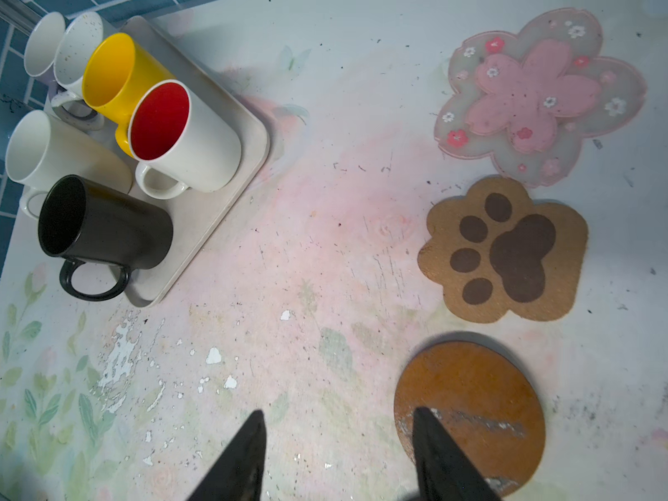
Input: how much do we shift the wrist sideways to center the fingers on the brown disc at (459, 378)
(Unit: inches) Answer in JSON. Count right as positive.
Output: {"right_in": 4.0}
Input: how much do we shift the wrist sideways to center the fingers on the red-inside cup
(Unit: inches) Answer in JSON. Count right as positive.
Output: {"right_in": -7.4}
Input: how much do we shift the wrist sideways to center the fingers on the cream rectangular tray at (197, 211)
(Unit: inches) Answer in JSON. Count right as positive.
Output: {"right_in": -7.1}
Input: how much do we shift the wrist sideways to center the fingers on the pink flower coaster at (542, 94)
(Unit: inches) Answer in JSON. Use signs: + is right.
Output: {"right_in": 7.3}
Input: Is the red-inside cup beyond where the jaws end up after a 30 inches advance along their pointing direction? Answer in JSON.
Output: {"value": false}
Input: I need the approach-axis distance from the fingertips to the pink flower coaster. (Unit: inches) Answer in JSON.
Output: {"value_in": 8.9}
Input: how much further does the gripper need to advance to be level with the cream rectangular tray
(Unit: inches) Answer in JSON.
Output: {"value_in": 11.4}
